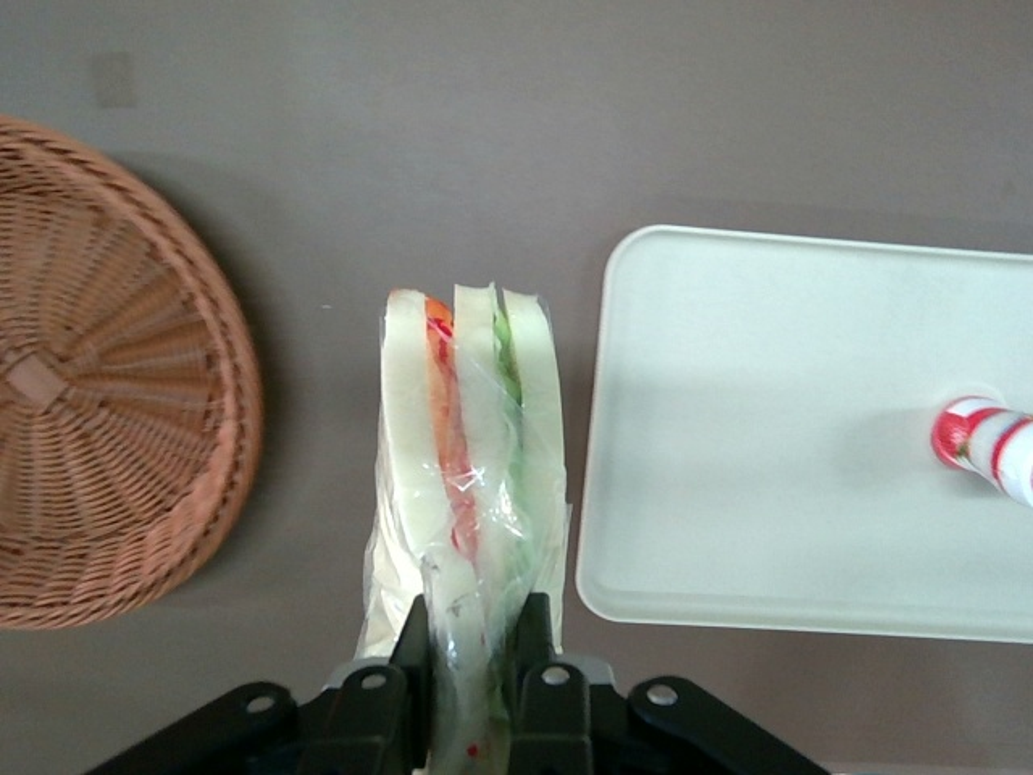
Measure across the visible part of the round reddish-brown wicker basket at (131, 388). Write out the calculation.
Actual size ≈ 24.7 cm
Edges: (130, 175), (130, 607)
Size in pixels = 607 - 175 = 432 px
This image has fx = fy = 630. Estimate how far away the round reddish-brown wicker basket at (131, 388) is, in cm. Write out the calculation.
Depth = focal length * actual size / size in pixels = 630 * 24.7 / 432 = 36.0 cm
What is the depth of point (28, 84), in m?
0.36
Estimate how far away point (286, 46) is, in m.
0.36
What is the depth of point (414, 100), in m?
0.37
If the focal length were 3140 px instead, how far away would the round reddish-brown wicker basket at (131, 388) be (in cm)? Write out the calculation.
Depth = focal length * actual size / size in pixels = 3140 * 24.7 / 432 = 179.5 cm
